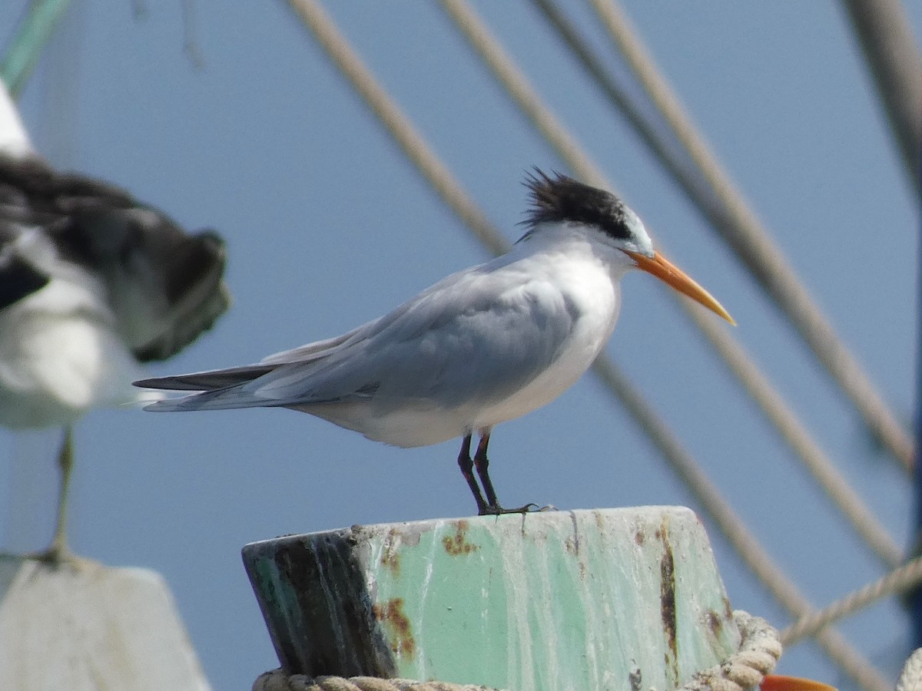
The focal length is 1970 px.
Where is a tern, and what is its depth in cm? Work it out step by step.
Pixel: (467, 338)
Opposite edges: (149, 407), (661, 255)
Apparent span = sqrt((661 - 149)^2 + (407 - 255)^2) = 534 px
Physical span: about 28.0 cm
Depth = focal length * physical span / apparent span = 1970 * 28.0 / 534 = 103.3 cm
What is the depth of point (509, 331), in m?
1.025
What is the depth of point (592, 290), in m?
1.053
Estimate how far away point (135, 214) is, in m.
1.169
